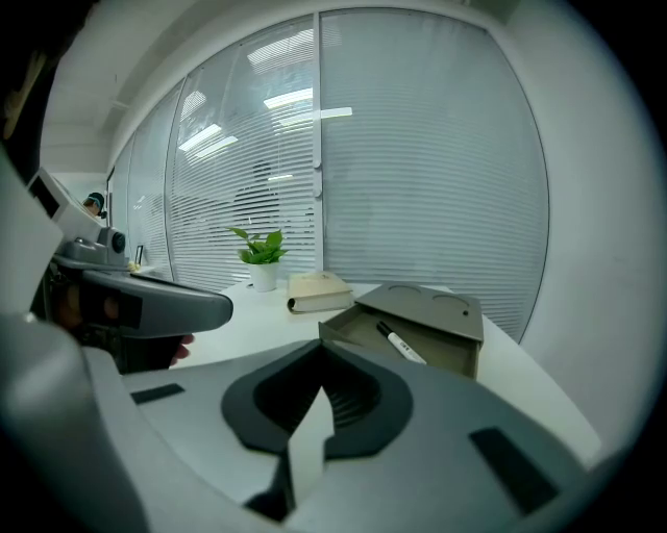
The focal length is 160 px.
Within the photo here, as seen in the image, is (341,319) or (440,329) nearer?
(440,329)

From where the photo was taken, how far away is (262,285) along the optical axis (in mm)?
485

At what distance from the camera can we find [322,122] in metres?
0.479

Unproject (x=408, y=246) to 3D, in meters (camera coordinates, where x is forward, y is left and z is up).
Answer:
(0.530, -0.279, 0.068)

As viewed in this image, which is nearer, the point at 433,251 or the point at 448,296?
the point at 448,296

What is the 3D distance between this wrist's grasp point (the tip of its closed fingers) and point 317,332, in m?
0.202

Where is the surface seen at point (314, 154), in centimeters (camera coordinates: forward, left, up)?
(49.8, 5.9, 39.9)

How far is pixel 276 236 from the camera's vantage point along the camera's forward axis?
512mm

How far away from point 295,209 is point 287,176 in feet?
0.453

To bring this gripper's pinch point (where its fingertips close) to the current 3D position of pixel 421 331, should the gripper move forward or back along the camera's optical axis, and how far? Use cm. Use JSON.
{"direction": "forward", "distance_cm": 15.6}

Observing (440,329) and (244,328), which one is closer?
(440,329)

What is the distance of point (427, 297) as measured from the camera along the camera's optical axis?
0.319 m

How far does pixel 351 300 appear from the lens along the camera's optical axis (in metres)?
0.400

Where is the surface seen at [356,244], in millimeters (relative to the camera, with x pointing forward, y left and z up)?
(565, -96, 77)

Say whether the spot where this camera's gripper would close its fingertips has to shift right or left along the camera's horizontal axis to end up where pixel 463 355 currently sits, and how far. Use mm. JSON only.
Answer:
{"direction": "right", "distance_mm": 222}

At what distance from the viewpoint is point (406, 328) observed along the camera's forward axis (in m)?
0.278

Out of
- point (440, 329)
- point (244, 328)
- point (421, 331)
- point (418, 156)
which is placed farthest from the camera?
point (418, 156)

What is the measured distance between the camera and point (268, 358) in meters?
0.078

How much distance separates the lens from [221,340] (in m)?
0.247

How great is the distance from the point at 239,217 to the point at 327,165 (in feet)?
1.421

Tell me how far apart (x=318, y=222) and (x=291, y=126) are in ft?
1.373

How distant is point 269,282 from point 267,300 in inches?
2.99

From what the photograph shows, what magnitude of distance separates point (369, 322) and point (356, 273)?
0.950 feet

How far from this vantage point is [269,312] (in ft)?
1.198

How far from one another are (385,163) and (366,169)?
0.070 meters

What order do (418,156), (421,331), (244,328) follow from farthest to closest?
(418,156)
(244,328)
(421,331)

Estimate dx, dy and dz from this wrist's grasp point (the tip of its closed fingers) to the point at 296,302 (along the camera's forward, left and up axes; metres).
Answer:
(0.246, 0.071, -0.033)
